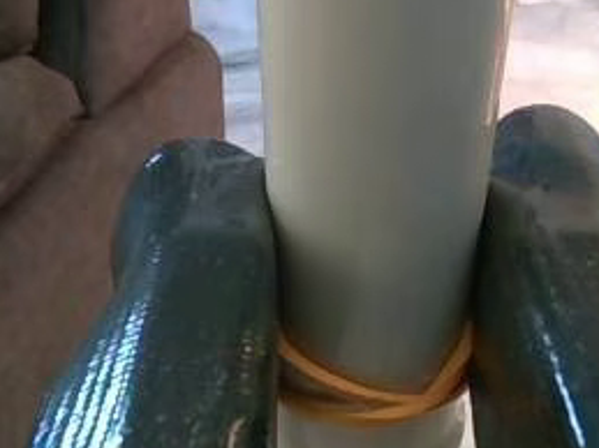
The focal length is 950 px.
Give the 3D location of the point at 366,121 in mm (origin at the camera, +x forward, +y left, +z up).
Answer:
(73, -5, 8)

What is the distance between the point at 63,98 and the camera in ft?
2.645

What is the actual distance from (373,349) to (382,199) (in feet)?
0.054

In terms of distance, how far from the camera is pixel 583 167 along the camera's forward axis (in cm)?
8.7

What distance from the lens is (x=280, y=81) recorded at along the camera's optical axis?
75mm

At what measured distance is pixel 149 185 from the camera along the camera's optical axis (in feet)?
0.293

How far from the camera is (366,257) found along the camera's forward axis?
3.17 inches

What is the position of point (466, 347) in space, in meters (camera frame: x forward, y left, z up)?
(0.092, -0.016, -0.012)

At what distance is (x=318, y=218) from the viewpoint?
0.262 feet

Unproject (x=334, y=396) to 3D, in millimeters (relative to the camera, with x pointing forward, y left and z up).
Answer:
(90, -3, -16)

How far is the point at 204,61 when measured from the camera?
0.963m

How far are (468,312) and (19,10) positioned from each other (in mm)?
759

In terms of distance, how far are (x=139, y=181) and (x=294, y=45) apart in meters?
0.028

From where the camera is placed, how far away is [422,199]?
0.254 ft

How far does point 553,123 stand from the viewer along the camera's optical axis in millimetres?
95

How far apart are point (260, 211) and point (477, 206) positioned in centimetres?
1.9
